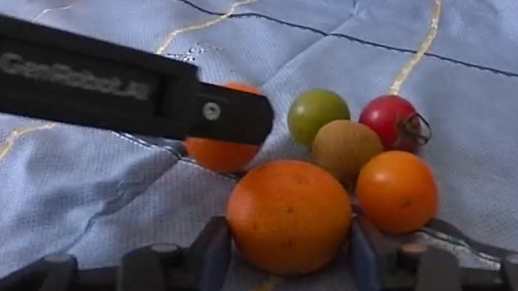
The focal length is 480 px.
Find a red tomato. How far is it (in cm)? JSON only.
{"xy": [393, 118], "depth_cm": 19.9}
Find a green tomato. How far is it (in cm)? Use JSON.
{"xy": [318, 112], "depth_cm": 20.7}
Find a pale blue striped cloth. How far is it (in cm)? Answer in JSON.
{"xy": [491, 59], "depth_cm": 30.7}
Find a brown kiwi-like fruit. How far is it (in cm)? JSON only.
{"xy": [344, 147], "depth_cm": 18.5}
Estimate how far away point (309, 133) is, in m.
0.208
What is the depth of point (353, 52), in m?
0.313
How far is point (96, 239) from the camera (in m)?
0.171
